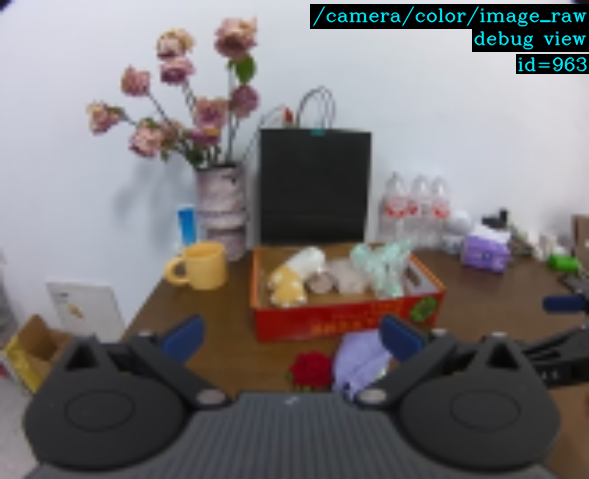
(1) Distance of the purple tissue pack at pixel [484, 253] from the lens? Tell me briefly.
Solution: About 61.8cm from the camera.
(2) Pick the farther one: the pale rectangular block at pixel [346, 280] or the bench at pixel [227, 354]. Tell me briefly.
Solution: The pale rectangular block, I'd say.
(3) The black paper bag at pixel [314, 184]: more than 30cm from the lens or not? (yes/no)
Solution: yes
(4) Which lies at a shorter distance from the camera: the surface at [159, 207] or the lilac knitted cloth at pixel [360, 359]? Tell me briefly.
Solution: The lilac knitted cloth at pixel [360, 359], it seems.
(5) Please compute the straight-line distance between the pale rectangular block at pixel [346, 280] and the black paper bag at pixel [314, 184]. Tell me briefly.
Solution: Approximately 22.5cm.
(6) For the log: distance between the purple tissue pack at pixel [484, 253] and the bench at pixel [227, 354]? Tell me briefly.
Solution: It comes to 67.7cm.
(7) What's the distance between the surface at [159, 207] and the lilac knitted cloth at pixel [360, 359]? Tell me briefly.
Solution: About 69.1cm apart.
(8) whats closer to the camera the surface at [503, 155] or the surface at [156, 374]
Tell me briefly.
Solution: That would be the surface at [156, 374].
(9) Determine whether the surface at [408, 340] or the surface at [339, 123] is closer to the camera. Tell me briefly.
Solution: That's the surface at [408, 340].
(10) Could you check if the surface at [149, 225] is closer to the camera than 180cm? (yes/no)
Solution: yes
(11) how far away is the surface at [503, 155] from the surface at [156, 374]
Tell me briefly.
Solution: approx 102.5cm
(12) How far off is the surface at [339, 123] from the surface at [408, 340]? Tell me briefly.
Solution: Close to 67.2cm.
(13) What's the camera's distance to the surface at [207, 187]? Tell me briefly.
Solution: That's 60.4cm.
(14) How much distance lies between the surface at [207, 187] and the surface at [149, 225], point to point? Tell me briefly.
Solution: approx 30.1cm
